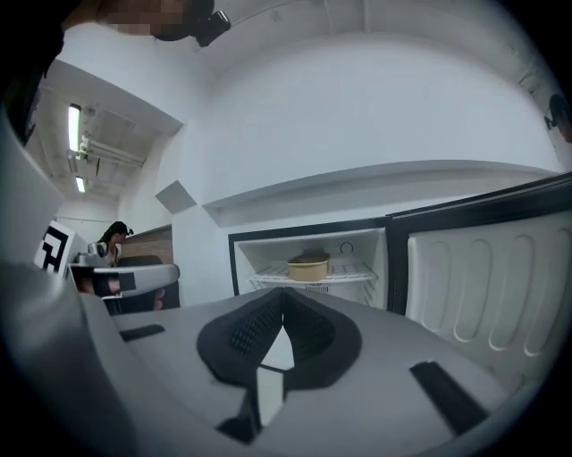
Input: Assess if the surface at x=180, y=137 is at a larger distance from the camera than the container near x=308, y=267. Return a boolean.
Output: True
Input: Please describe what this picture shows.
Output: A wide-angle view from a gripper faces an open white refrigerator or freezer with a tan pot-like vessel on its wire shelf, while a person with dark hair is visible in the background on the left.
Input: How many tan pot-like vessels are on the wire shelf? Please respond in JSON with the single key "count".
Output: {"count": 1}
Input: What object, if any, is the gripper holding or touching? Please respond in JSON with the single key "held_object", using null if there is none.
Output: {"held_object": null}
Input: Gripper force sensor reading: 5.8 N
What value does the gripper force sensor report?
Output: The gripper force sensor reports 5.8 N.
Input: i need the depth for the surface at x=298, y=219
In m, please.
Output: 0.758
Input: I'd like the distance from the camera to the surface at x=209, y=210. In m, please.
Output: 0.876
Input: The surface at x=202, y=165: more than 0.3 meters from the lens or not? Return a boolean.
Output: True
